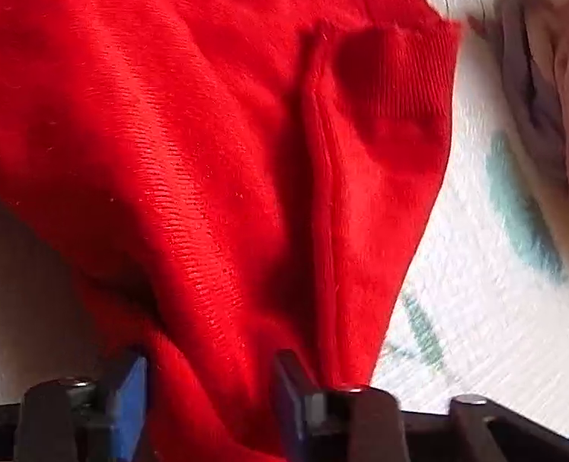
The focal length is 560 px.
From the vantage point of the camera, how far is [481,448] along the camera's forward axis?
0.243ft

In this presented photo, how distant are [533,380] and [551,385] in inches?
0.76

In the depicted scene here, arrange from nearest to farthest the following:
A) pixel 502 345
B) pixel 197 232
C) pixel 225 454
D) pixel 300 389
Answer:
pixel 300 389
pixel 225 454
pixel 197 232
pixel 502 345

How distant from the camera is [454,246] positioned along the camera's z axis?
288 millimetres

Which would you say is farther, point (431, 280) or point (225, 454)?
point (431, 280)

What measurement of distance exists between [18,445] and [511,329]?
0.276 metres

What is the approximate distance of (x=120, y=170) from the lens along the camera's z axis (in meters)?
0.148

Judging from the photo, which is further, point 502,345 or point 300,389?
point 502,345

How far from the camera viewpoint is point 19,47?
0.161 m

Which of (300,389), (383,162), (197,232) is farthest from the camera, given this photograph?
(383,162)

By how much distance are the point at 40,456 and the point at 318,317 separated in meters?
0.118

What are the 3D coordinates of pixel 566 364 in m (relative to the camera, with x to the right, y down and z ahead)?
(0.175, 0.080, 0.311)

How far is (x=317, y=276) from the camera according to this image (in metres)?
0.198

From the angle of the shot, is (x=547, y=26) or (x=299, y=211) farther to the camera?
(x=547, y=26)

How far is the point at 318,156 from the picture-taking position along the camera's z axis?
22.7 centimetres

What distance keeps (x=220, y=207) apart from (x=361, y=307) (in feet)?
0.199

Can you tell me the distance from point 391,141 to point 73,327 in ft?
0.529

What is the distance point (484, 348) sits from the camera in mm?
276

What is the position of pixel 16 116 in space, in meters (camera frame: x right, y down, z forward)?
(-0.081, -0.035, 0.156)

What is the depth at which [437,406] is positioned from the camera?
248 millimetres

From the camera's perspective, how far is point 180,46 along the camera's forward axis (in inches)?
7.44

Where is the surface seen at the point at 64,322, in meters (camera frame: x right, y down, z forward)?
(-0.073, 0.031, 0.179)

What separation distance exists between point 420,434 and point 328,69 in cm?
20.7
